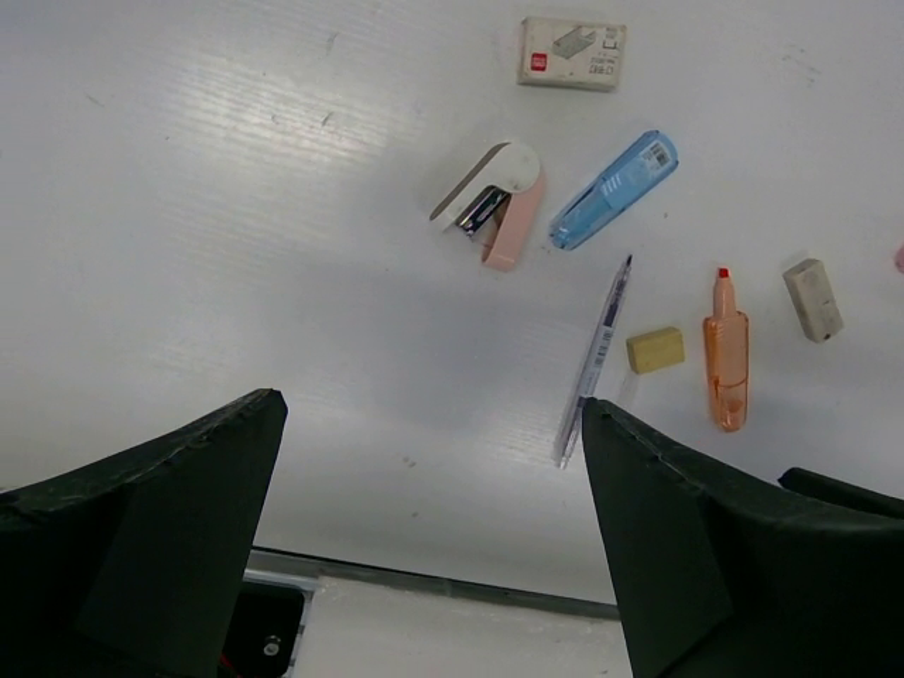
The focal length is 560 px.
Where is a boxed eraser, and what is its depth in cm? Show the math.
Position in the image: (572, 52)
Opposite edges: (522, 50), (622, 58)
Apparent size = √((622 - 522)² + (58 - 50)²) = 100 px
Real size ≈ 5.4 cm
Depth = focal length · real size / apparent size = 560 · 5.4 / 100 = 30.2 cm
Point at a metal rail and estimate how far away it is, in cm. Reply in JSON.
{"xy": [425, 585], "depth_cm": 39.1}
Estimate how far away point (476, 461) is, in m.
0.37
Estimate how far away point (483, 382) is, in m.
0.35
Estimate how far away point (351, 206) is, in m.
0.31
